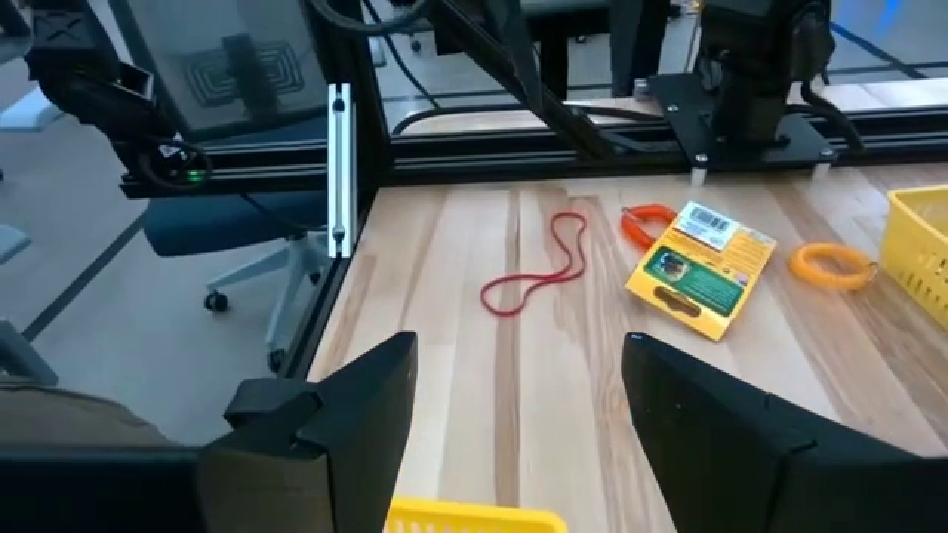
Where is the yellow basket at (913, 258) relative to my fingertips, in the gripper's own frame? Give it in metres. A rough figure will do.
right: 0.27 m / down: 0.05 m / forward: 0.20 m
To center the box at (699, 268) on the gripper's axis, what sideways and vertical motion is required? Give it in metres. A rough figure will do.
right: 0.15 m / down: 0.06 m
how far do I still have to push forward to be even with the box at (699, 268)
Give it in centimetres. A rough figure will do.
around 22 cm
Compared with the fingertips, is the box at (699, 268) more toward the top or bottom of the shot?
top
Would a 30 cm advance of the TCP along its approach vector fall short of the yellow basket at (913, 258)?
no
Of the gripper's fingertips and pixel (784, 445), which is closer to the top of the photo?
the gripper's fingertips
